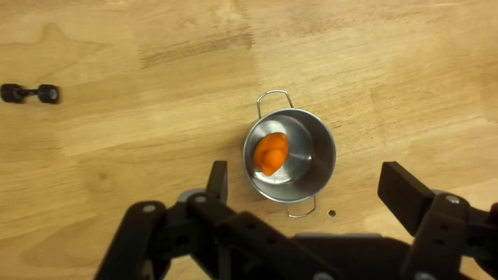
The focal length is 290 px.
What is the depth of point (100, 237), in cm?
34.2
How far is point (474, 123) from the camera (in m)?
0.37
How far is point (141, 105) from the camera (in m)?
0.33
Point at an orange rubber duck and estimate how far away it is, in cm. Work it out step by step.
Position in the image: (270, 153)
Edges: (260, 170), (283, 133)
Size in the image = sqrt((283 - 260)**2 + (170 - 133)**2) = 44 px
Physical size ~ 4.8 cm
Depth = focal length * physical size / size in the image = 290 * 4.8 / 44 = 31.6 cm
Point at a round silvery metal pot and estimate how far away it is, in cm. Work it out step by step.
Position in the image: (317, 161)
Edges: (247, 136), (335, 163)
Size in the image = sqrt((335 - 247)**2 + (163 - 136)**2) = 92 px
Physical size ~ 10.1 cm
Depth = focal length * physical size / size in the image = 290 * 10.1 / 92 = 31.8 cm
